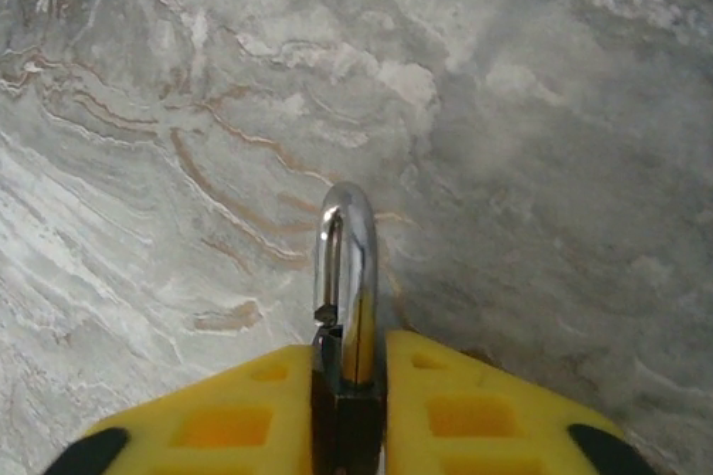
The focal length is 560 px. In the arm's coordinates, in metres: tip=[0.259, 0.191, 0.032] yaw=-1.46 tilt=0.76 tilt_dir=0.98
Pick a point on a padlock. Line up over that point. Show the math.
Padlock: pixel (346, 399)
Going straight down, the gripper lands at: (348, 367)
Gap right in the picture: about 0.006 m
Gap up in the picture: about -0.002 m
Picture right, in the arm's axes = (cos(yaw), sin(yaw)) = (cos(-1.46), sin(-1.46)) = (0.111, -0.994)
Picture up, in the arm's axes = (-sin(yaw), cos(yaw)) = (0.994, 0.111)
Move = gap right * picture right + gap up * picture up = 0.006 * (0.111, -0.994) + (-0.002) * (0.994, 0.111) = (-0.001, -0.006) m
Target = tip + move = (0.259, 0.191) + (-0.001, -0.006) = (0.258, 0.185) m
Length of the move = sqrt((-0.001)^2 + (-0.006)^2) = 0.006 m
Lined up to begin with (within 0.02 m)? 0.006 < 0.02, so yes
